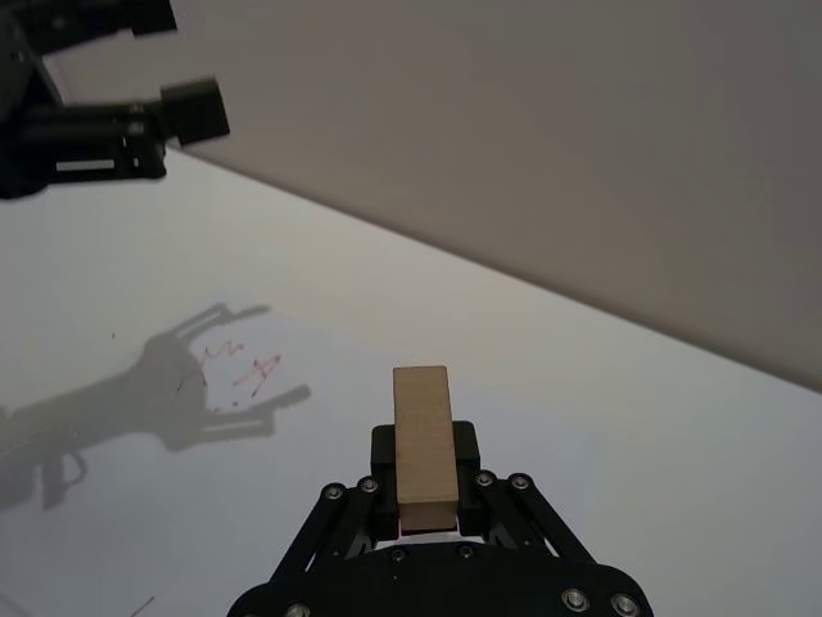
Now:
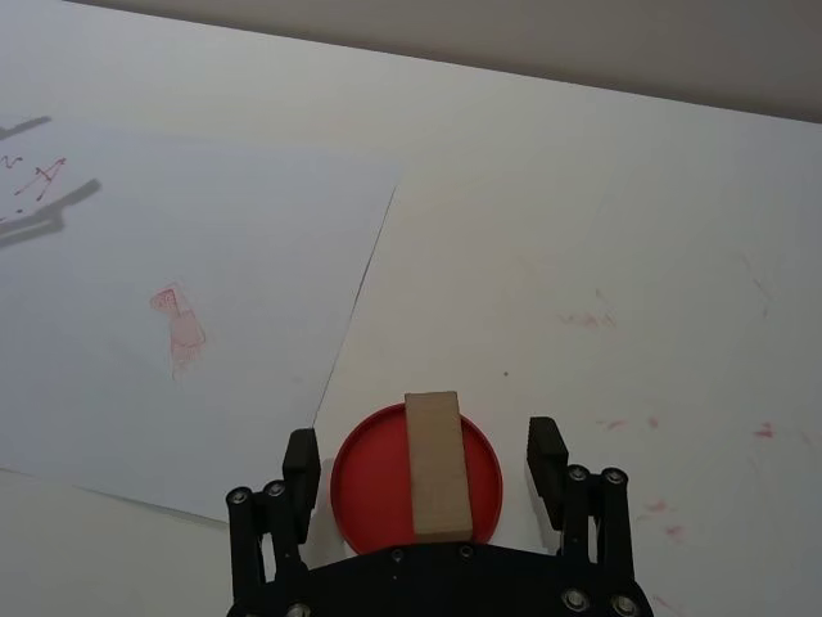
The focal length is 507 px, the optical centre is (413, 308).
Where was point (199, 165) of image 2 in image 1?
hidden
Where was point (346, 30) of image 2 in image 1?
[541, 269]
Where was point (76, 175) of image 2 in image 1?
[289, 375]
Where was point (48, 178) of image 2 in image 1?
[263, 373]
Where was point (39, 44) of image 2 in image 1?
[270, 233]
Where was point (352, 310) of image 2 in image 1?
out of view
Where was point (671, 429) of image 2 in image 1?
out of view
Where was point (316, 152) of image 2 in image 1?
[517, 401]
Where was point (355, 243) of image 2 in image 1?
hidden
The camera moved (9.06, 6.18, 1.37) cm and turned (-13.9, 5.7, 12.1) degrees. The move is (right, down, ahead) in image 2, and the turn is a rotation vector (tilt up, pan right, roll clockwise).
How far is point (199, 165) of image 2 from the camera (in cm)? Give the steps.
In image 1: hidden, so can't triangulate
Depth ≈ 28.9 cm
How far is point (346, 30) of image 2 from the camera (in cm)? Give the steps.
In image 1: (541, 269)
Lens distortion: small
Without the rotation = (541, 269) rotated by (13.9, -5.7, -12.1) degrees = (470, 121)
Shift in x = 470 - 346 = 124 px
Pixels from centre = 470 - 413 = 57 px
Depth = (focal length * move right - pixels from centre * move ahead) / shift = (507 * 9.06 - 57 * 1.37) / 124 = (4593.42 - 78.09) / 124 = 4515.33 / 124 = 36.4 cm
